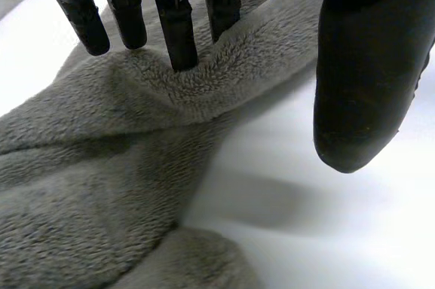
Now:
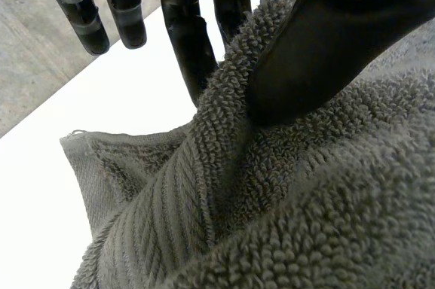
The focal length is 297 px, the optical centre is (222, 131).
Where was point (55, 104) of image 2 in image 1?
out of view
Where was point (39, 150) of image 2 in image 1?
out of view
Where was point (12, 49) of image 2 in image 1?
out of view
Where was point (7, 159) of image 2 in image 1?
out of view
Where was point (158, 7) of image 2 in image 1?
[14, 8]
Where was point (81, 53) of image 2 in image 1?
out of view
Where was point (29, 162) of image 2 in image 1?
out of view
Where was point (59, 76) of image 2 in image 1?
out of view
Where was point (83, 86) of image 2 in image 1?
out of view
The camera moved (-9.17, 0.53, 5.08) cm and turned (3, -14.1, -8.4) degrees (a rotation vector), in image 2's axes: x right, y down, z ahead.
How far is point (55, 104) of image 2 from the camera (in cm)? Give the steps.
Same point in image 1: out of view, so can't triangulate
Depth ≈ 50.8 cm
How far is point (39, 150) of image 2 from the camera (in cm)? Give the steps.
Same point in image 1: out of view, so can't triangulate
Depth ≈ 38.8 cm
